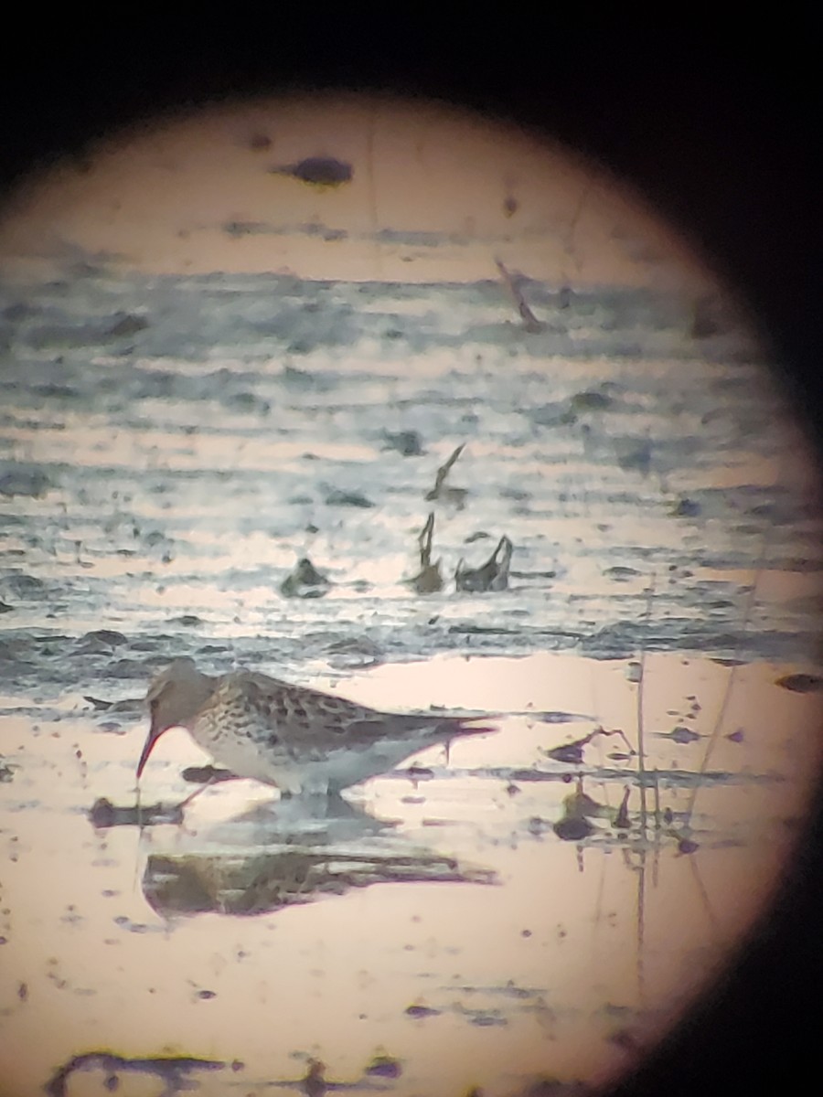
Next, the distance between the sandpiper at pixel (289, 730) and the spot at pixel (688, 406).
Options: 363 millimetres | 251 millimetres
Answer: 251 millimetres
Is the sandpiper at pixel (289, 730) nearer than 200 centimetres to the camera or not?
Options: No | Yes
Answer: Yes
